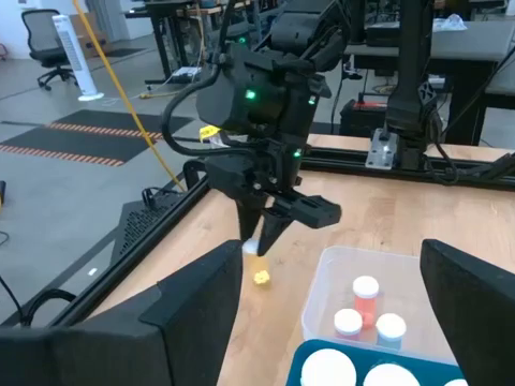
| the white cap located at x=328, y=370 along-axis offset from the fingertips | 12 centimeters |
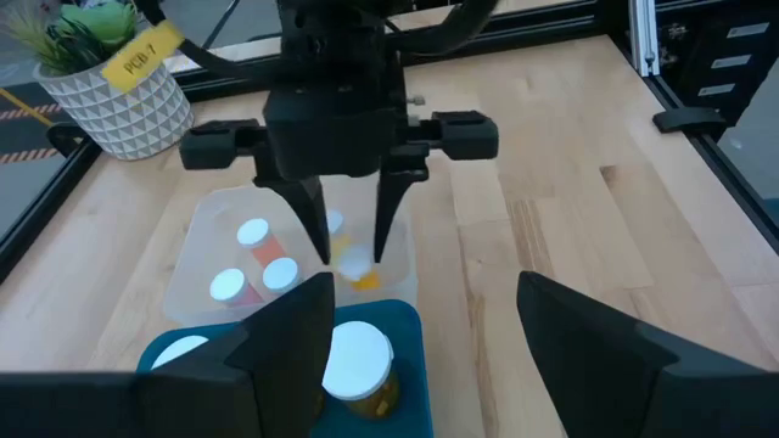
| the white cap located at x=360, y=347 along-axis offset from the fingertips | 9 centimeters |
